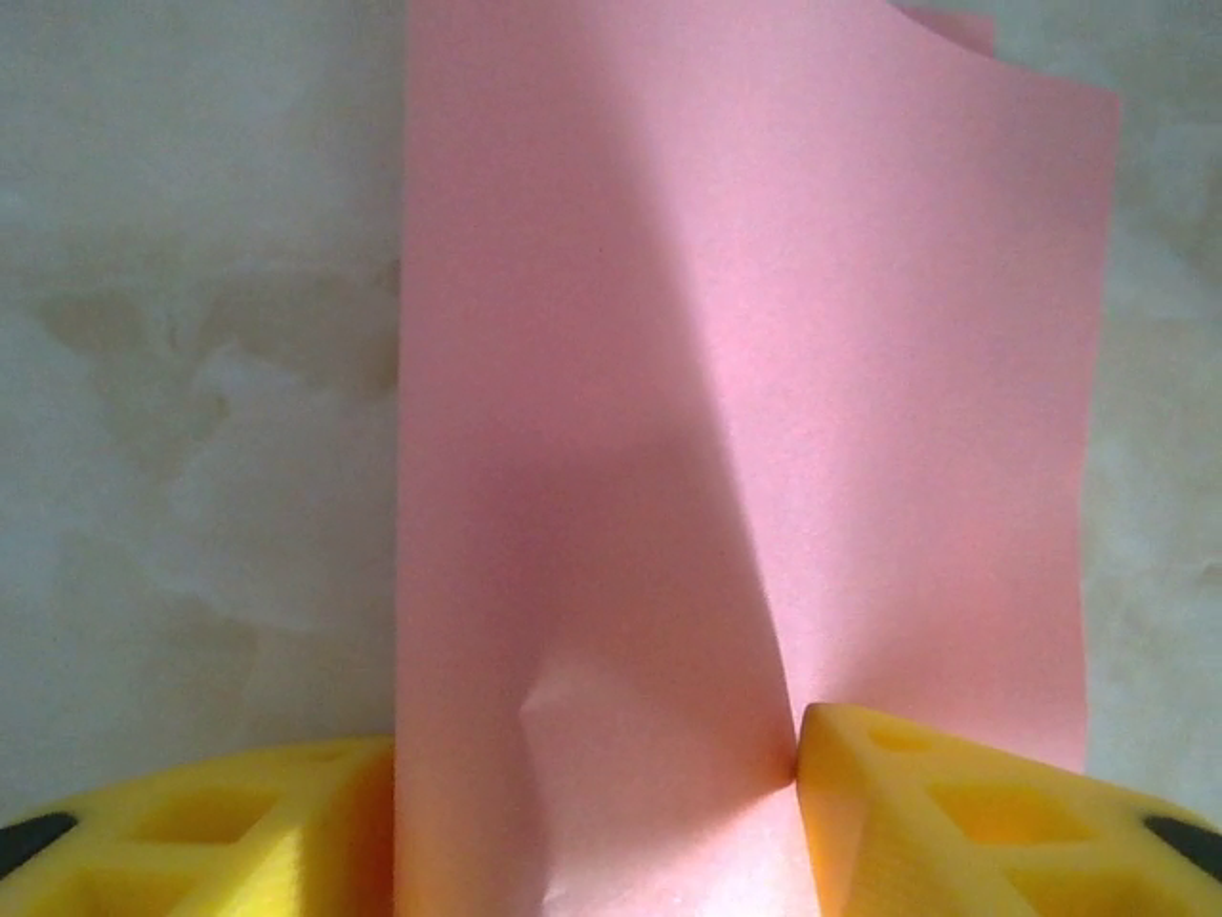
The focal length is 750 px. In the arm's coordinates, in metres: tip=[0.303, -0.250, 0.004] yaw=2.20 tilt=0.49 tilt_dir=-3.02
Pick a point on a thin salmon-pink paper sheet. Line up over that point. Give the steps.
Thin salmon-pink paper sheet: at (753, 266)
Going straight down, the gripper lands at: (605, 739)
Error right in the picture ~ 0.017 m
Error up in the picture ~ 0.058 m
Picture right, in the arm's axes = (cos(yaw), sin(yaw)) = (cos(2.20), sin(2.20)) = (-0.589, 0.808)
Picture up, in the arm's axes = (-sin(yaw), cos(yaw)) = (-0.808, -0.589)
Move = error right * picture right + error up * picture up = 0.017 * (-0.589, 0.808) + 0.058 * (-0.808, -0.589) = (-0.057, -0.020) m
Goal = tip + move = (0.303, -0.250) + (-0.057, -0.020) = (0.246, -0.270) m
Distance to move = sqrt((-0.057)**2 + (-0.020)**2) = 0.060 m
Lined up to begin with (within 0.02 m)? 0.060 >= 0.02, so no
